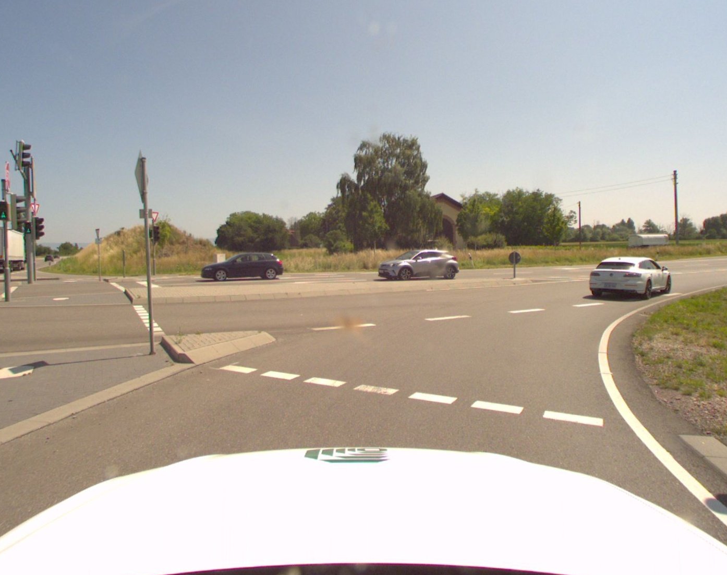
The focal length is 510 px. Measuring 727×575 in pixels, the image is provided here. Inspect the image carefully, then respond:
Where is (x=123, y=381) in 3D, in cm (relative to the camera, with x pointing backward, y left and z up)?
(-598, 288, -110)

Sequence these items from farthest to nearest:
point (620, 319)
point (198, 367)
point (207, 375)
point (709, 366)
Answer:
point (620, 319) → point (709, 366) → point (198, 367) → point (207, 375)

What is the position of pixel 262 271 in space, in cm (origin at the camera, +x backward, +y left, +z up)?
(-2603, 528, 84)

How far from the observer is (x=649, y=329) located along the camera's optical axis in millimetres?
11084

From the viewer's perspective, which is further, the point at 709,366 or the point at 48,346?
the point at 48,346

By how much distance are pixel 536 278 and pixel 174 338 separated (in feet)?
71.1

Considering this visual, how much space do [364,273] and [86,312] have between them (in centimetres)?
1960

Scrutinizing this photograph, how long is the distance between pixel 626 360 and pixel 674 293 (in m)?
14.3

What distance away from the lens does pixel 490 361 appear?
7570 millimetres

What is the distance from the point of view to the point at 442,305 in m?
15.3

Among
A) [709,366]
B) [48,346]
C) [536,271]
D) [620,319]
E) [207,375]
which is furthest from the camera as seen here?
[536,271]

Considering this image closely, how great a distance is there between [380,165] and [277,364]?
6145 centimetres

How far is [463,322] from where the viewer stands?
11698 mm

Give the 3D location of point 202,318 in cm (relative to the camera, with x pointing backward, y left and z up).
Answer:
(-1209, 391, -72)

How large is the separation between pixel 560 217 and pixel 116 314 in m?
43.9

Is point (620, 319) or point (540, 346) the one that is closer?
point (540, 346)

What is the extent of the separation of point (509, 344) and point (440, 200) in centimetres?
6464

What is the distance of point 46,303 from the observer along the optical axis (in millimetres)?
15467

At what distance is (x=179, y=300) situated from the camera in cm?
1592

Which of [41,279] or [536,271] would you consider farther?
[536,271]

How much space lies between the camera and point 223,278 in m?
25.2

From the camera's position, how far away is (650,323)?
38.4 ft

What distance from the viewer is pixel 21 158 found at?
2038 centimetres
